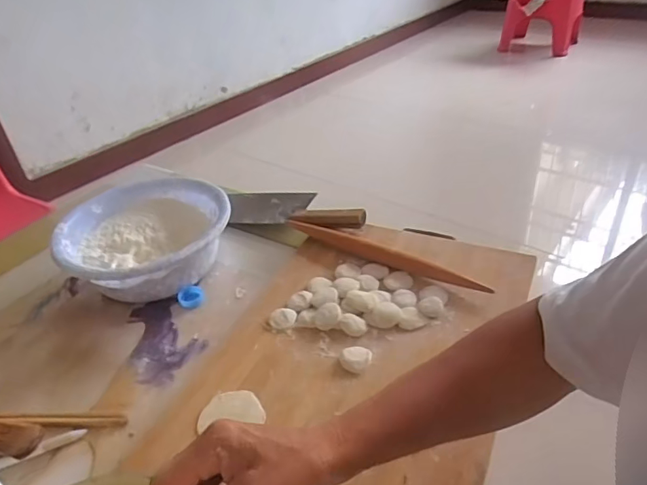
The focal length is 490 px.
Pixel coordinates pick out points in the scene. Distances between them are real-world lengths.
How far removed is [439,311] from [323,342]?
143 mm

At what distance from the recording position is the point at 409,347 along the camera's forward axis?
55.4 cm

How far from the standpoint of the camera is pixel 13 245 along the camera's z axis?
841mm

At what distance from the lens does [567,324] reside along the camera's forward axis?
339 mm

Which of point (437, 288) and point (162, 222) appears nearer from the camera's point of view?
point (437, 288)

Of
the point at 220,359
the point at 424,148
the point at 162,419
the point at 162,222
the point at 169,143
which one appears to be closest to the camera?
the point at 162,419

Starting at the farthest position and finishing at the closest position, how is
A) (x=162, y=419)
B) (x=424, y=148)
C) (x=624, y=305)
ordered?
(x=424, y=148)
(x=162, y=419)
(x=624, y=305)

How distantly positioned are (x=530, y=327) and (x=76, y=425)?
0.459 meters

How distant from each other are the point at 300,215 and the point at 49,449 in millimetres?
423

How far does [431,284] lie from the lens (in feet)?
2.055

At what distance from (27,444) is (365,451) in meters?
0.372

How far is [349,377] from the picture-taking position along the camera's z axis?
0.523 m

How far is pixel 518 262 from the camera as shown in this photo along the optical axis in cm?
64.2

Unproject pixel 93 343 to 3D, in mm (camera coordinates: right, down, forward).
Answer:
(-292, 128, 631)

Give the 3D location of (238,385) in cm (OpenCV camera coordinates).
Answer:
(-9.1, 15.1, 52.6)

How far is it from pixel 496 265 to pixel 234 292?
353 millimetres

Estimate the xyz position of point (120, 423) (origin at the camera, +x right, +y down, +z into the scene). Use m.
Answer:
(-0.213, 0.190, 0.522)

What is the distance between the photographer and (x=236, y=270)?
2.359 feet

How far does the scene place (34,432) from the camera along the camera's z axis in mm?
502

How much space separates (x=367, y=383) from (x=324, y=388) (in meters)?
0.046

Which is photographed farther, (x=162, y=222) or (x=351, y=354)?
(x=162, y=222)

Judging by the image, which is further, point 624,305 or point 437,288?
point 437,288

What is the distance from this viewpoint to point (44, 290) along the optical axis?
2.443 ft
